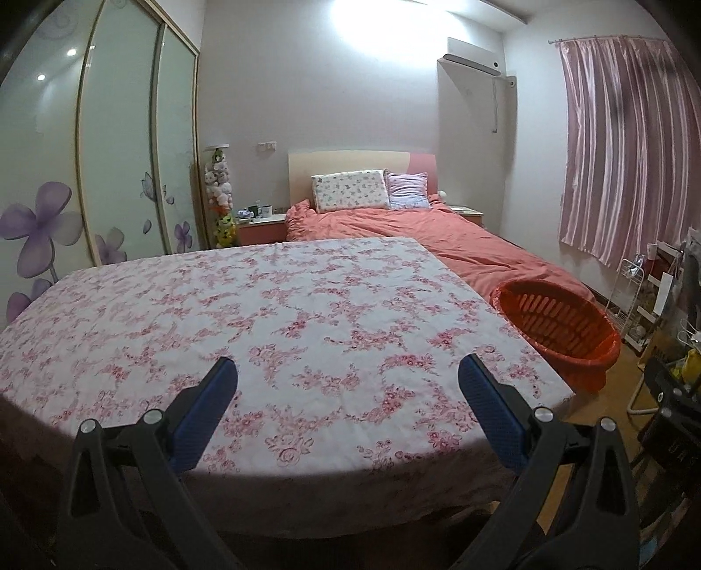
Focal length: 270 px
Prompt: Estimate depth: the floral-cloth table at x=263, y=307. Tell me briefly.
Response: The camera is 38.1 centimeters from the floral-cloth table at x=263, y=307.

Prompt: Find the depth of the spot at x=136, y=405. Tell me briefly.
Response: It's 19.4 centimeters away.

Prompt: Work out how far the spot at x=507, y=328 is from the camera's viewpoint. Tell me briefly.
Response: The spot at x=507, y=328 sits about 32.2 centimeters away.

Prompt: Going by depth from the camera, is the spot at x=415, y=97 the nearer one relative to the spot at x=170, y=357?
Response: no

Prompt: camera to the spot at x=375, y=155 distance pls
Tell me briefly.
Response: Depth: 230.2 centimeters.

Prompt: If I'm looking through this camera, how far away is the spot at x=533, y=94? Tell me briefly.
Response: 189.1 centimeters from the camera.

